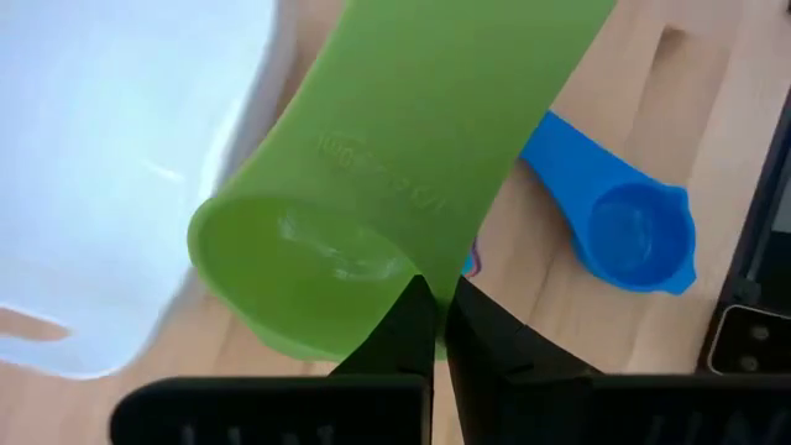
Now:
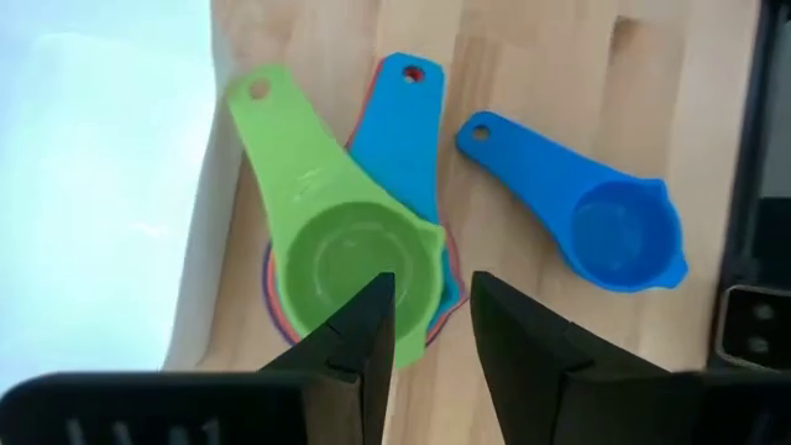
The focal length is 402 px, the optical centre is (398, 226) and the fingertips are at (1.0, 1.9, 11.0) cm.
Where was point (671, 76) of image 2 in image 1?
[709, 92]
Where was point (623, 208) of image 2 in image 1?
[641, 211]
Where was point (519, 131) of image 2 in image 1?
[556, 122]
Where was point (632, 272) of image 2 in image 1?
[640, 272]
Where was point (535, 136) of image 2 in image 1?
[570, 129]
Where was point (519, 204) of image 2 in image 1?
[542, 192]
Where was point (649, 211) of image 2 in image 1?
[666, 218]
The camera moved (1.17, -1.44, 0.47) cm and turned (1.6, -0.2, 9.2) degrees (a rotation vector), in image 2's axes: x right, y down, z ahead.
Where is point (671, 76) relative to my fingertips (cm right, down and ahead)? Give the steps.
Match in image 1: (709, 92)
Lens distortion: small
Without the rotation = (709, 92) rotated by (-1.6, 0.2, -9.2) degrees = (684, 56)
Shift in y = 56 − 76 = -20 px
Pixels from centre = 56 − 226 = -170 px
Depth = (focal length × move down − pixels from centre × move ahead) ÷ shift = (402 × (-1.44) − (-170) × 0.47) ÷ (-20) = (-578.88 − (-79.9)) ÷ (-20) = -498.98 ÷ (-20) = 24.9 cm
Right of the camera ≈ 17.2 cm
Down from the camera ≈ -9.5 cm
Offset = (right, down, depth) − fingertips = (17.2, -9.5, 24.9) − (1.0, 1.9, 11.0) = (16.2, -11.4, 13.9) cm
Would the fingertips close on that exact spot? no
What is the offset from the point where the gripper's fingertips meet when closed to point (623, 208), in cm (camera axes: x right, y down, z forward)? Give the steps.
Match in image 1: (641, 211)
Lens distortion: small
Without the rotation = (641, 211) rotated by (-1.6, 0.2, -9.2) degrees = (638, 183)
Shift in y = 183 − 208 = -25 px
Pixels from centre = 183 − 226 = -43 px
Depth = (focal length × move down − pixels from centre × move ahead) ÷ shift = (402 × (-1.44) − (-43) × 0.47) ÷ (-25) = (-578.88 − (-20.21)) ÷ (-25) = -558.67 ÷ (-25) = 22.3 cm
Right of the camera = (x − centre x) × depth ÷ focal length = (623 − 398) × 22.3 ÷ 402 = 12.5 cm
Down from the camera = (y − centre y) × depth ÷ focal length = (208 − 226) × 22.3 ÷ 402 = -1.0 cm
Offset = (right, down, depth) − fingertips = (12.5, -1.0, 22.3) − (1.0, 1.9, 11.0) = (11.5, -2.9, 11.3) cm
Would the fingertips close on that exact spot? no
